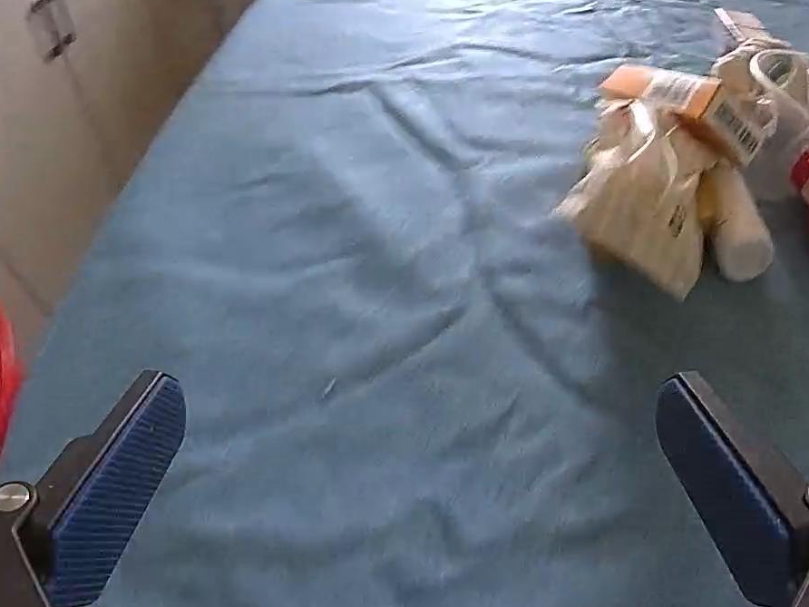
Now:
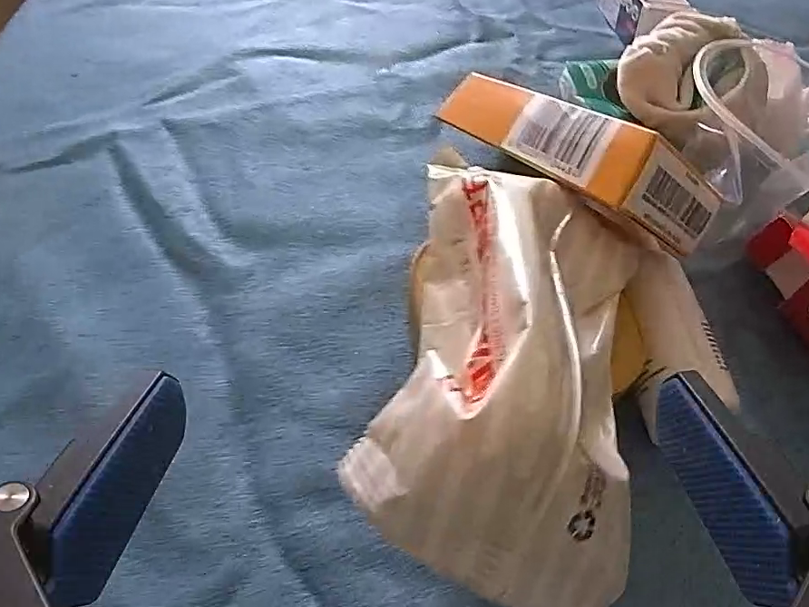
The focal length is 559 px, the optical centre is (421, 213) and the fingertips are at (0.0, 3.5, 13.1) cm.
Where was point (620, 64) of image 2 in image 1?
[714, 67]
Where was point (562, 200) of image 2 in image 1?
[672, 120]
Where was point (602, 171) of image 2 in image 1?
[692, 102]
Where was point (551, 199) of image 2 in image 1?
[666, 116]
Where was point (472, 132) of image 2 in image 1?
[622, 93]
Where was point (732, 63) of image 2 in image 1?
[786, 66]
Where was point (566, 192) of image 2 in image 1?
[674, 116]
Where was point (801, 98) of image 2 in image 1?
out of view
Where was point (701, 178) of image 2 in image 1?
[751, 115]
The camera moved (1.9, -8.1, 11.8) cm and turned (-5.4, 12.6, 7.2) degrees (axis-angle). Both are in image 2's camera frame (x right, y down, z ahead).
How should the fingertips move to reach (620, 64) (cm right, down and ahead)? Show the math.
Match in image 1: (714, 67)
Lens distortion: too large to triangulate
Depth ≈ 21.3 cm
Right of the camera ≈ 8.2 cm
Down from the camera ≈ -6.1 cm
Offset = (right, down, depth) - fingertips = (8.2, -6.1, 21.3) - (0.0, 3.5, 13.1) = (8.2, -9.6, 8.2) cm
Would the fingertips close on that exact spot? no
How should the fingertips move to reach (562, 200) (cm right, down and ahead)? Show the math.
Match in image 1: (672, 120)
Lens distortion: too large to triangulate
Depth ≈ 15.1 cm
Right of the camera = (x - centre x) · depth / focal length = (562 - 421) · 15.1 / 559 = 3.8 cm
Down from the camera = (y - centre y) · depth / focal length = (200 - 213) · 15.1 / 559 = -0.4 cm
Offset = (right, down, depth) - fingertips = (3.8, -0.4, 15.1) - (0.0, 3.5, 13.1) = (3.8, -3.9, 2.0) cm
Would the fingertips close on that exact spot? no
